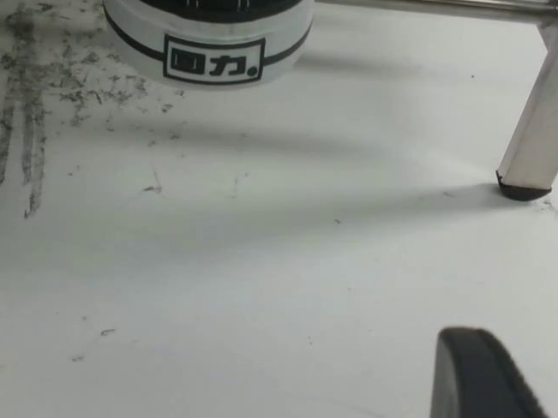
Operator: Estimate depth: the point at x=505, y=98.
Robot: 38.9 centimeters, roughly.
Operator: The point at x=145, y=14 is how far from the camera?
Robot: Its depth is about 22.6 centimeters.
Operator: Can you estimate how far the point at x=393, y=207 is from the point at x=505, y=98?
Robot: Looks like 10.6 centimeters.
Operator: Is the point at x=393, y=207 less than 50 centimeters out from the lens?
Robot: yes
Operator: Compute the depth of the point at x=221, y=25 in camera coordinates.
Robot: It's 22.2 centimeters away.
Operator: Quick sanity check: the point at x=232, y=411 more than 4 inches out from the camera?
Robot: yes
